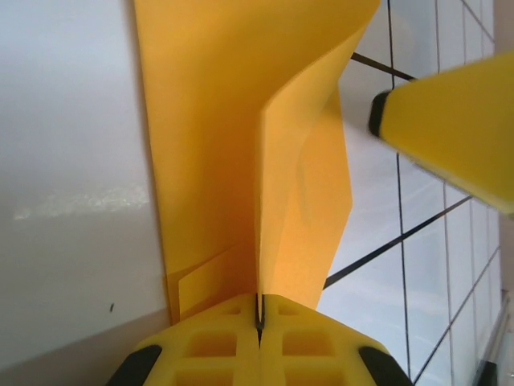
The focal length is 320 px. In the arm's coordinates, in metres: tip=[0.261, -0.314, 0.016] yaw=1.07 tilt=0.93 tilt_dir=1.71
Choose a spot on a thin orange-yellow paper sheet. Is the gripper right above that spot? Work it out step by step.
Thin orange-yellow paper sheet: at (242, 74)
Where the gripper would land: (242, 305)
Gap right in the image ≈ -0.003 m
Gap up in the image ≈ 0.072 m
Image right, in the arm's axes = (cos(yaw), sin(yaw)) = (cos(1.07), sin(1.07)) = (0.480, 0.877)
Image up, in the arm's axes = (-sin(yaw), cos(yaw)) = (-0.877, 0.480)
Move = gap right × image right + gap up × image up = -0.003 × (0.480, 0.877) + 0.072 × (-0.877, 0.480) = (-0.065, 0.032) m
Target = tip + move = (0.261, -0.314) + (-0.065, 0.032) = (0.196, -0.282) m
Distance to move = √((-0.065)² + 0.032²) = 0.072 m
Lined up (within 0.02 m)? 0.072 ≥ 0.02, so no
